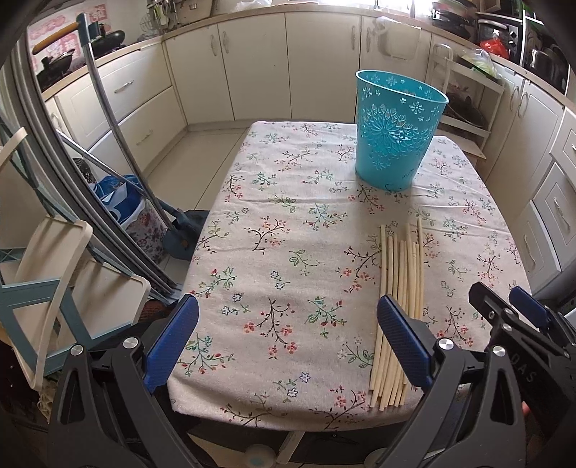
Is pixel 469,163 nearer the camera than pixel 212,305, or is it the reverse?
Answer:
It's pixel 212,305.
Determine whether pixel 269,238 or pixel 157,117 is closer to the camera.
Answer:
Closer: pixel 269,238
Depth estimate for pixel 211,256, please. No need to be exact.
Answer:
The camera is 0.25 m from pixel 211,256.
Depth ordering question: pixel 333,315 in front of pixel 332,91 relative to the camera? Reply YES or NO.
Answer:
YES.
In the actual world, pixel 157,117 is how far from pixel 212,305? No need to be exact.
Answer:
They're about 1.32 m apart.
